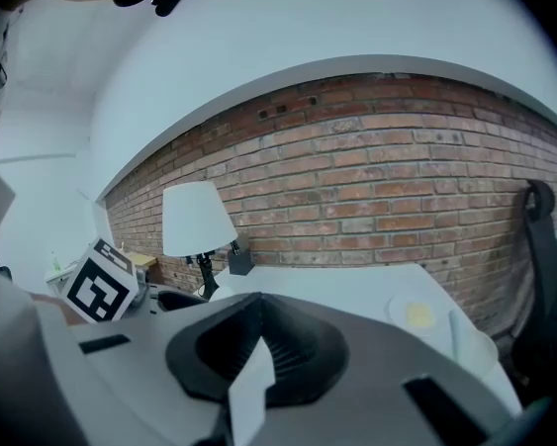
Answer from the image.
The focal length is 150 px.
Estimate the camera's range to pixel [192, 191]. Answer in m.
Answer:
about 0.322 m
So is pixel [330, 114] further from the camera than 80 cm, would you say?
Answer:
no
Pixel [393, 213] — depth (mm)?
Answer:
about 437 mm
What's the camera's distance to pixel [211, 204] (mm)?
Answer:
about 347 mm
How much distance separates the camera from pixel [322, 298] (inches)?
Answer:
about 15.2 in
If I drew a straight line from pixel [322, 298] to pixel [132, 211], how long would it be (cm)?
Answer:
about 147.6 cm
